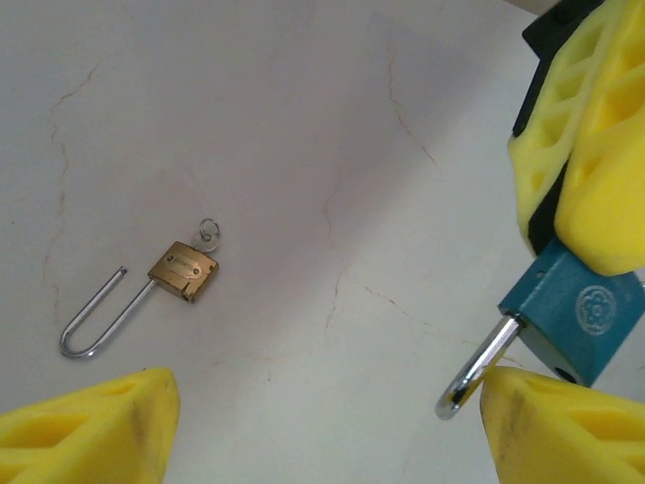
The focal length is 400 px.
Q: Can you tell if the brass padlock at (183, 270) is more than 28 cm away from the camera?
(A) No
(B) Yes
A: (A)
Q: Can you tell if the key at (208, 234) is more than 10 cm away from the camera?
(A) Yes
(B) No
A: (A)
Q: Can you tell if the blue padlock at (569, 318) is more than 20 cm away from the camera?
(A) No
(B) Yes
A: (A)
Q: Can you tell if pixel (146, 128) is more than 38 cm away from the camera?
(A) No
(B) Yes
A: (A)
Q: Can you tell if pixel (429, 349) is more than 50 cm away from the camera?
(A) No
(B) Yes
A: (A)
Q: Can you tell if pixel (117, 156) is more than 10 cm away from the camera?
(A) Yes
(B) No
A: (A)
